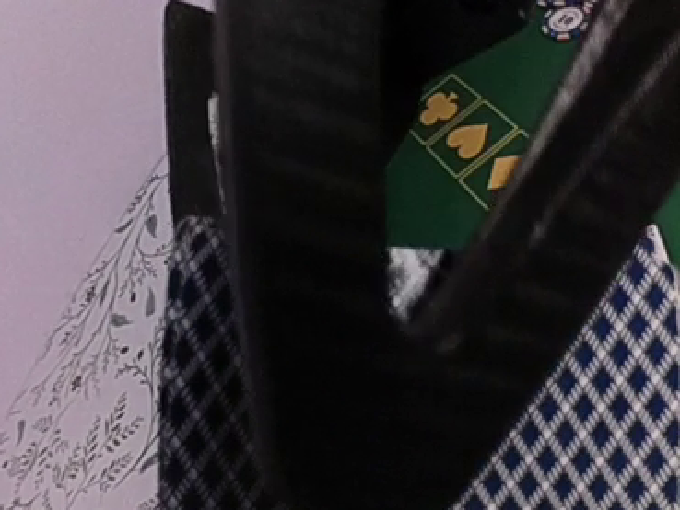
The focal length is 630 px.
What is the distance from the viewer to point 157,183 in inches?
24.07

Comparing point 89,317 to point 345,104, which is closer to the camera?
point 345,104

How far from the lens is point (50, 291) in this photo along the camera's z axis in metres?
0.58

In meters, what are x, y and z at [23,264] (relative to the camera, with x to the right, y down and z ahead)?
(-0.304, 0.016, 0.554)

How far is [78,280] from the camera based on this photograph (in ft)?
1.98

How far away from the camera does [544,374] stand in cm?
4.7

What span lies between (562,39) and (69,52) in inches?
17.13

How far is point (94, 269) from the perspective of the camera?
59.8cm

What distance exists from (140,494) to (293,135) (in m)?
0.45

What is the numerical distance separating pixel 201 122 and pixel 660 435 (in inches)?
4.38

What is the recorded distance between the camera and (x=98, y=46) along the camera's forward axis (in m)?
0.55

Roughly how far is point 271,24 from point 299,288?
17mm

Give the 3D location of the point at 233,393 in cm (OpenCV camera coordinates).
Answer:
(-1.1, 1.4, 6.4)

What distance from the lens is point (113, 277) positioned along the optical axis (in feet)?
1.89

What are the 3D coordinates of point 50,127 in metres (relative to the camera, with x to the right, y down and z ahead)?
(-0.273, -0.110, 0.540)

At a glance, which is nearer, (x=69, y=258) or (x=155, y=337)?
(x=155, y=337)

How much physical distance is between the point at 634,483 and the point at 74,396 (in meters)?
0.54

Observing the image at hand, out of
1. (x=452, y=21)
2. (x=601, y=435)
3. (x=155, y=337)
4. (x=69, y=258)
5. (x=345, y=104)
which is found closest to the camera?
(x=345, y=104)

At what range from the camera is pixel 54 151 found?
55.0cm

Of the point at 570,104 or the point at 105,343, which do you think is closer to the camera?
the point at 570,104

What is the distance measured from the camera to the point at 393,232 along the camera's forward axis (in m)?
0.42

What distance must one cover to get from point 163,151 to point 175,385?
609mm

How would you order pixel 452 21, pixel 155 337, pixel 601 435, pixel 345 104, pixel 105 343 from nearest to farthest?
1. pixel 345 104
2. pixel 601 435
3. pixel 452 21
4. pixel 155 337
5. pixel 105 343
